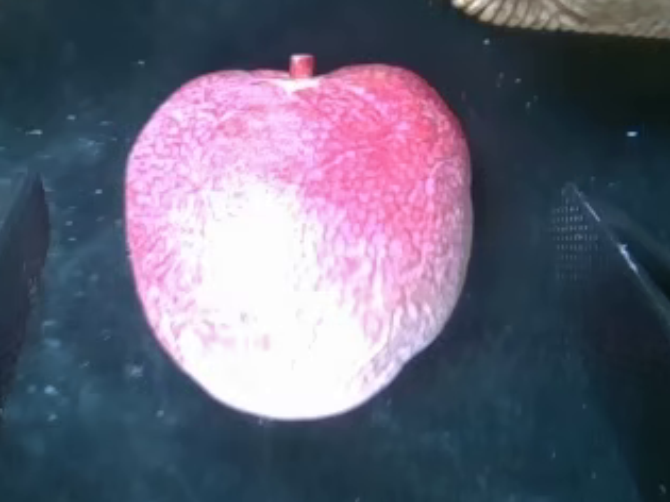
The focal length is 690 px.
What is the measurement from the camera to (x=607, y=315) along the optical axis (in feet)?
0.367

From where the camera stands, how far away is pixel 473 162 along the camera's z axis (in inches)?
6.63

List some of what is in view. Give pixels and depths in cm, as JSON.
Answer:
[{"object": "red apple", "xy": [298, 241], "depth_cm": 10.7}]

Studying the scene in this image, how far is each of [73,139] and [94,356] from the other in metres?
0.058

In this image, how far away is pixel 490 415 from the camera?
18.4 cm

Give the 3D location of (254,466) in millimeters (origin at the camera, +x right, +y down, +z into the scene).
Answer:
(-22, 58, 186)

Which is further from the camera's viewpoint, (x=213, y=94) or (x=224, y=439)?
(x=224, y=439)

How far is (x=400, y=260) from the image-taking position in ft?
0.377

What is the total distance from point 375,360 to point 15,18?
11.8 cm

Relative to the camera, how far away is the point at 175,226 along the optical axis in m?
0.113

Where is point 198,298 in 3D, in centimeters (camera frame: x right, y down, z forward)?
(-2.3, 0.8, 11.3)

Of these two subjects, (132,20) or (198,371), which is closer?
(198,371)

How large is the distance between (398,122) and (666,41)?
0.083 meters

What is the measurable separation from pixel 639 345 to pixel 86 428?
141mm

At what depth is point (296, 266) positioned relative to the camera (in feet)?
0.353

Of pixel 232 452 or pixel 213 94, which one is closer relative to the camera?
pixel 213 94

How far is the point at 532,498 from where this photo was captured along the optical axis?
18.9cm

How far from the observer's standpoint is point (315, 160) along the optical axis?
107 millimetres
